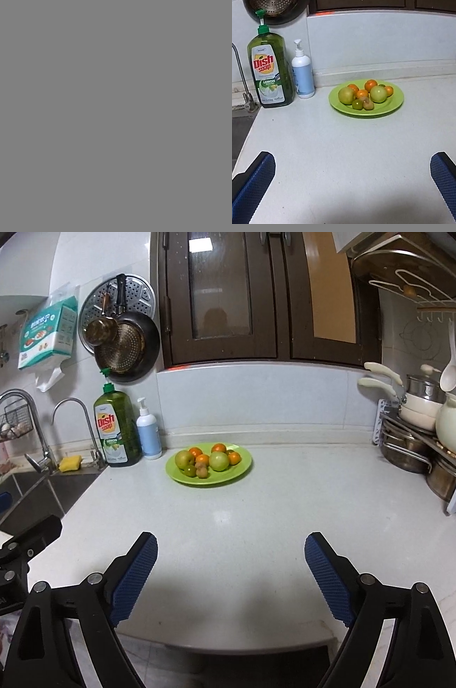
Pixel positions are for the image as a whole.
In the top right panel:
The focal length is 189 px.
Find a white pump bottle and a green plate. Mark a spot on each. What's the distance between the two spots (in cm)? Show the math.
White pump bottle: pixel (303, 75), depth ≈ 55.6 cm
Green plate: pixel (393, 106), depth ≈ 49.9 cm
Gap in the image plane ≈ 27.6 cm
Depth gap = 55.6 - 49.9 = 5.7 cm
Total distance = √(gap in the image plane² + depth gap²) = √(27.6² + 5.7²) = 28.2 cm
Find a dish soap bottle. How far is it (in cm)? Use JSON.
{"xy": [270, 72], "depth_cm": 49.8}
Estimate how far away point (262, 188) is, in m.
0.086
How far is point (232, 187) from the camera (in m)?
0.069
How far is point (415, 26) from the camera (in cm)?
63.0
